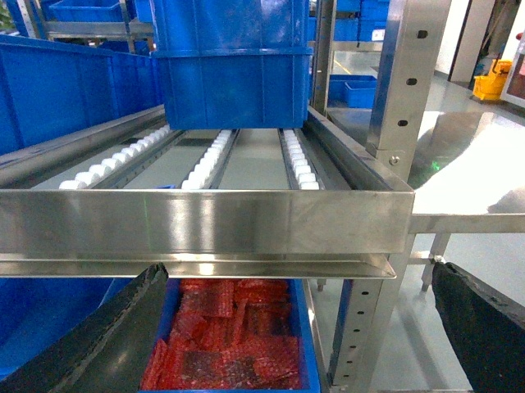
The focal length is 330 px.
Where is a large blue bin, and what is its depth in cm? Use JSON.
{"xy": [243, 88], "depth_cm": 71.5}
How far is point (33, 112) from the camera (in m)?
0.504
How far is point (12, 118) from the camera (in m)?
0.465
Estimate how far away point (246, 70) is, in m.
0.699
